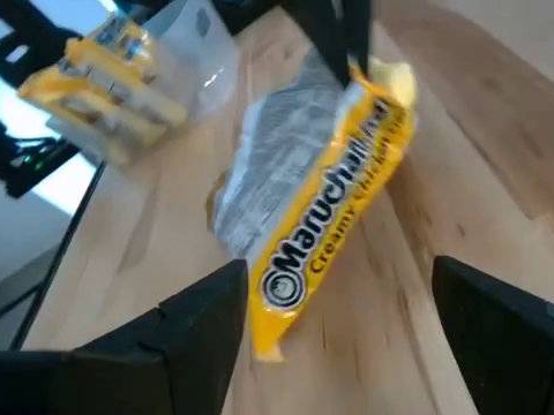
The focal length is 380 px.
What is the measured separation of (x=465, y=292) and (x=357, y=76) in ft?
0.271

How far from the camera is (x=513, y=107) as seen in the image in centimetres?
16.4

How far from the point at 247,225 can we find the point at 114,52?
0.994 feet

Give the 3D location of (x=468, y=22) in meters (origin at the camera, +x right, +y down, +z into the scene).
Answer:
(0.119, -0.116, 0.224)

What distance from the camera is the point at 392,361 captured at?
0.131 meters

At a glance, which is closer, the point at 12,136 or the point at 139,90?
the point at 139,90

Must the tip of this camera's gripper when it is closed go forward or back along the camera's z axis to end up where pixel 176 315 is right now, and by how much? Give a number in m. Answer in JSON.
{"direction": "back", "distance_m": 0.037}

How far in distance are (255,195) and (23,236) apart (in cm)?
341.4

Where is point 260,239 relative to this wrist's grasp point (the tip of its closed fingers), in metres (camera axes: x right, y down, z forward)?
(-0.025, -0.007, 0.026)

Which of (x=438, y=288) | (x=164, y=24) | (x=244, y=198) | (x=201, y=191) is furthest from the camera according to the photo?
(x=164, y=24)

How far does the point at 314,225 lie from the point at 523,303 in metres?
0.070

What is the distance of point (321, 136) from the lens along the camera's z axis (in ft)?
0.452

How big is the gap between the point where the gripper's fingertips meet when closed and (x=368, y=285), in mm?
53

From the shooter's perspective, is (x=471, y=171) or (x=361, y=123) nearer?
(x=361, y=123)

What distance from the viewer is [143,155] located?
425mm

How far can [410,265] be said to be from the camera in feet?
0.488

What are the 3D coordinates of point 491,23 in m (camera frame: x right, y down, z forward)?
(0.126, -0.108, 0.209)

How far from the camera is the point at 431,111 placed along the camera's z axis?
19.6 cm

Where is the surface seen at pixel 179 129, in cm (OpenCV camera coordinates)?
(-10.1, -8.2, 40.1)

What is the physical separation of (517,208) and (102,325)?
0.259m

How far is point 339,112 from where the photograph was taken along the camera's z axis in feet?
0.433

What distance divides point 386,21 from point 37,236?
3337 mm

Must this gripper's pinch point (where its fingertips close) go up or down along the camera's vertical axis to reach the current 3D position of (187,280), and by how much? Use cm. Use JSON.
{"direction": "down", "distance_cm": 2.7}

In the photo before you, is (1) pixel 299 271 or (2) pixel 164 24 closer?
(1) pixel 299 271

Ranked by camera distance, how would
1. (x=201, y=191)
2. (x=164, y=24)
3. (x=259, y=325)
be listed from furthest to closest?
(x=164, y=24) → (x=201, y=191) → (x=259, y=325)

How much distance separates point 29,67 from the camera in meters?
1.376

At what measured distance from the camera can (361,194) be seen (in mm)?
133
